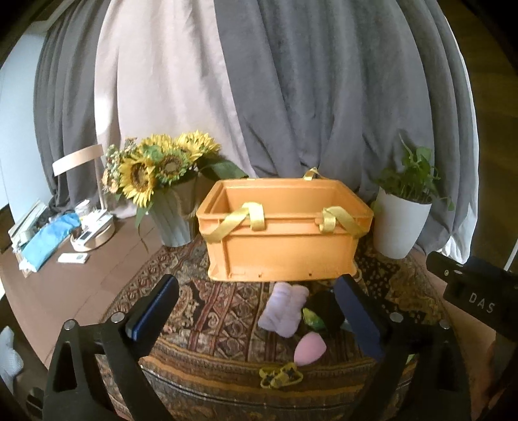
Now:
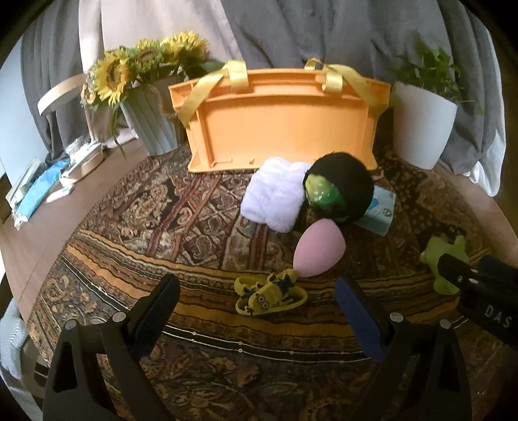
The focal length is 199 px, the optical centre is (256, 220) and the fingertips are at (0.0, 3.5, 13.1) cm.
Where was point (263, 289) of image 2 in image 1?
[278, 376]
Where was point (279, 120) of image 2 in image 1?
[284, 248]
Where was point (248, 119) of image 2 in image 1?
[260, 246]
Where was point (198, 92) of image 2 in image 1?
[224, 227]
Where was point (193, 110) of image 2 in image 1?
[218, 239]
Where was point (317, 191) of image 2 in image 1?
[309, 319]
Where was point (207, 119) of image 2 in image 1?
[227, 242]
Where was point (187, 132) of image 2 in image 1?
[208, 245]
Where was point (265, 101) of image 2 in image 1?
[275, 236]
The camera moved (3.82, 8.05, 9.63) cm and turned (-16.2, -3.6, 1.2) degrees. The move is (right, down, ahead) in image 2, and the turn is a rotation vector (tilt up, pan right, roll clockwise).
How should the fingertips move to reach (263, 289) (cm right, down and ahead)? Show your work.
Match in image 1: (278, 376)
Lens distortion: too large to triangulate
Depth by eye ~ 12.9 cm
Right of the camera ~ 0.5 cm
Down from the camera ~ 4.7 cm
Offset = (right, down, depth) - fingertips = (0.5, 4.7, 12.9) - (0.0, 3.5, 13.1) = (0.5, 1.2, -0.2) cm
Between the fingers? maybe
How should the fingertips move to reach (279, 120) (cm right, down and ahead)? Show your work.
Match in image 1: (284, 248)
Lens distortion: too large to triangulate
Depth by eye ~ 23.2 cm
Right of the camera ~ 2.9 cm
Down from the camera ~ -12.8 cm
Offset = (right, down, depth) - fingertips = (2.9, -12.8, 23.2) - (0.0, 3.5, 13.1) = (2.9, -16.3, 10.1) cm
Between the fingers? no
